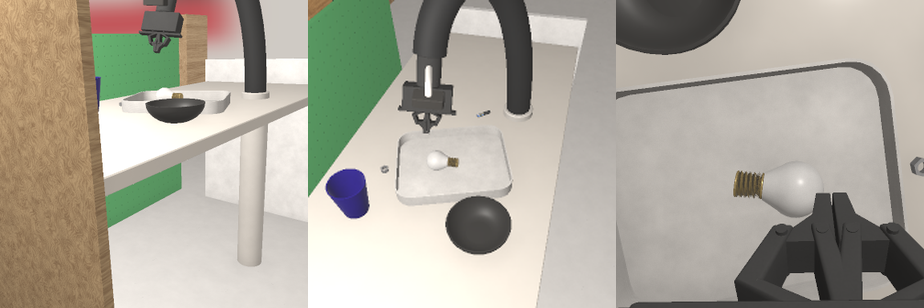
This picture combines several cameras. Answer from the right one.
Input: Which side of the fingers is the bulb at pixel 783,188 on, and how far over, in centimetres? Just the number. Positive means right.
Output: -3.2
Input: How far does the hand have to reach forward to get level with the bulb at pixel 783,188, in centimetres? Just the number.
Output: 9.1
